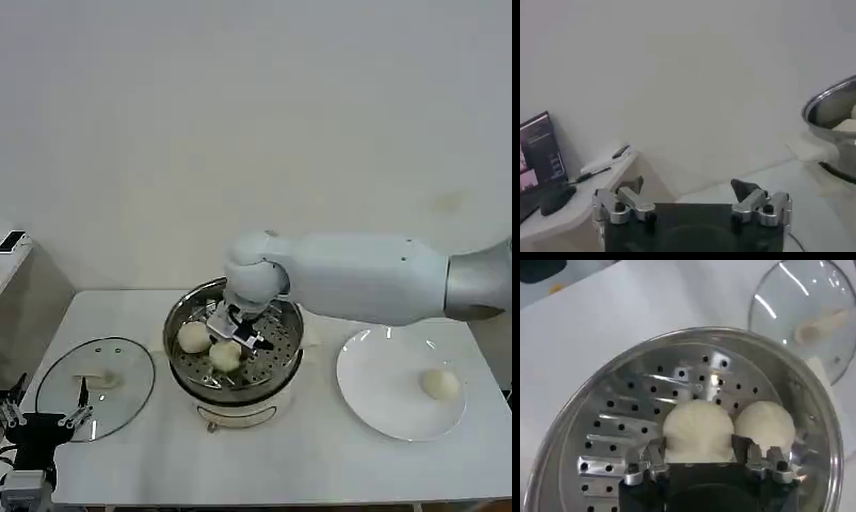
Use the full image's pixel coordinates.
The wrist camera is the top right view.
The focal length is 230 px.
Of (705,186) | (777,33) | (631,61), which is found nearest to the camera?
(777,33)

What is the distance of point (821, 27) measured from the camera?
0.571 m

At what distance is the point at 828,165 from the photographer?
0.326 metres

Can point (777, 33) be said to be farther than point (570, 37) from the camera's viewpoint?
No

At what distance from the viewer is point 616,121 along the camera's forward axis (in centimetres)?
74.8

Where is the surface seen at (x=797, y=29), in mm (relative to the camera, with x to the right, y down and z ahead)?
(276, -245, 582)

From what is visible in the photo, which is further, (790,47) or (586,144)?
(586,144)

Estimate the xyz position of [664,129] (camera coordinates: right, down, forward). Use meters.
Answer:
(-0.078, 0.012, 0.726)

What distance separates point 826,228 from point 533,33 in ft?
3.145

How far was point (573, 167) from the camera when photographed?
0.820 metres

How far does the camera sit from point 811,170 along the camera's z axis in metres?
0.374

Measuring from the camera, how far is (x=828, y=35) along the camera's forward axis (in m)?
0.573

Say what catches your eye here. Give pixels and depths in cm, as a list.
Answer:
- laptop [520, 164]: 80.8 cm

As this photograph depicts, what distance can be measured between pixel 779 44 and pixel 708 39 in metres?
0.186

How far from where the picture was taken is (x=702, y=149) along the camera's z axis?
0.723 meters

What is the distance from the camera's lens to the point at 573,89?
0.743 meters

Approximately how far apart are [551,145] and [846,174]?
0.841 metres

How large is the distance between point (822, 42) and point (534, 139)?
957 millimetres
